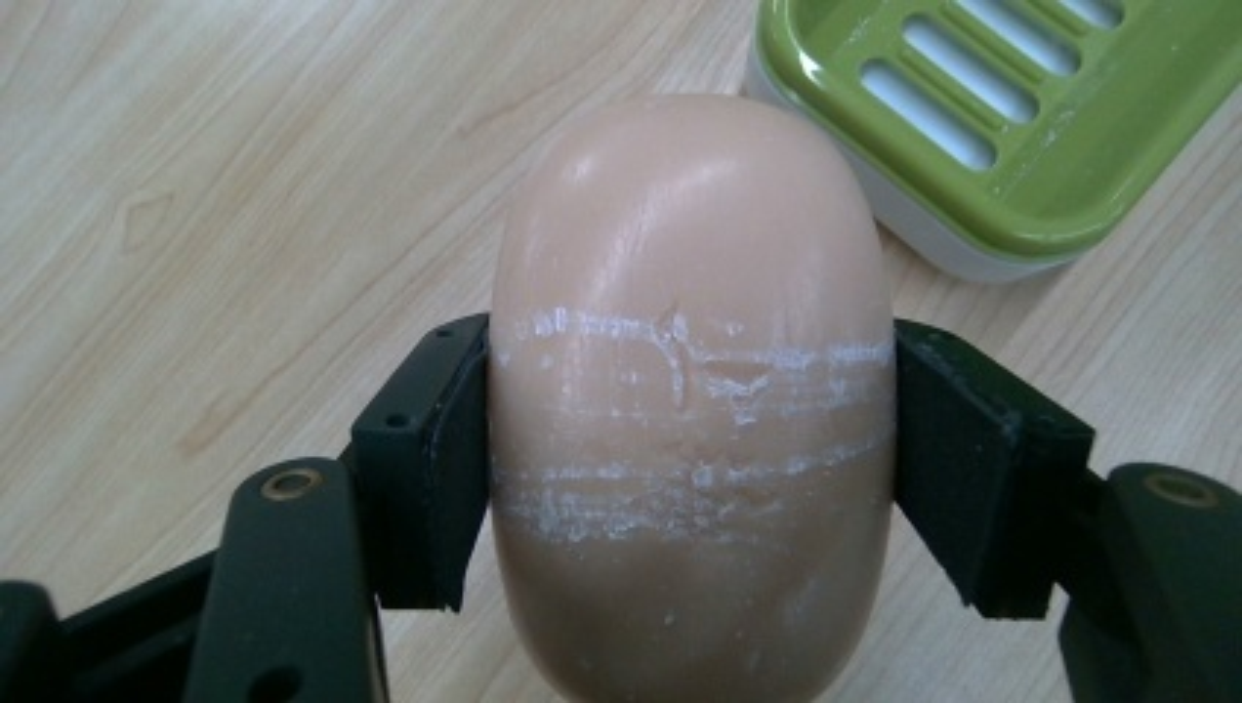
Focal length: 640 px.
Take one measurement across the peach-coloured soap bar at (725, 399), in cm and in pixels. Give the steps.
Physical size ≈ 5.1 cm
Edge pixels: (490, 399), (894, 399)
Size in pixels = 894 - 490 = 404 px
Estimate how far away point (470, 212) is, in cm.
17.9
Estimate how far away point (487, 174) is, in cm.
18.1
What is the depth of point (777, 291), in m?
0.073
